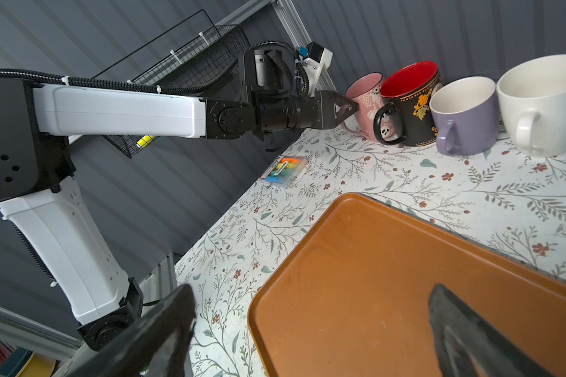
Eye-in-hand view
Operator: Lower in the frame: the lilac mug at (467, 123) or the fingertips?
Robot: In the frame, the fingertips appear lower than the lilac mug at (467, 123).
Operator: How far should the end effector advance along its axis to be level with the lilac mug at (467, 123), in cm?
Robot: Only counting the approach direction, the lilac mug at (467, 123) is forward of the fingertip plane by 26.3 centimeters.
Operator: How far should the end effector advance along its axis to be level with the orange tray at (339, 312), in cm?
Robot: Only counting the approach direction, the orange tray at (339, 312) is forward of the fingertip plane by 13.3 centimeters.
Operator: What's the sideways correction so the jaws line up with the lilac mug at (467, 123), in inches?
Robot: The lateral offset of the lilac mug at (467, 123) from the gripper fingertips is 9.0 inches to the right.
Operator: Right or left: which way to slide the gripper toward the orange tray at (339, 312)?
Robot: For alignment with the orange tray at (339, 312), the direction of travel is right.
